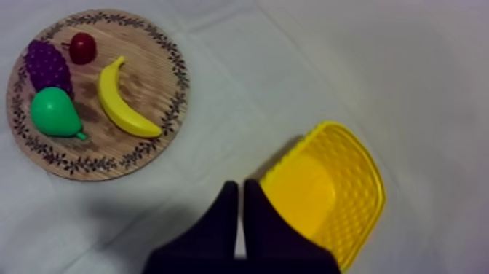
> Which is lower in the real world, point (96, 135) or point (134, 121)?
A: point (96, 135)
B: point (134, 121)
A: point (96, 135)
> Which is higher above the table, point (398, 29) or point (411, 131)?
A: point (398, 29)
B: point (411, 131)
A: point (398, 29)
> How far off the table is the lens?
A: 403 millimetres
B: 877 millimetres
A: 403 millimetres
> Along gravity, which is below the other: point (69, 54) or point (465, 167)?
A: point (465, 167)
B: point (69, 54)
B: point (69, 54)
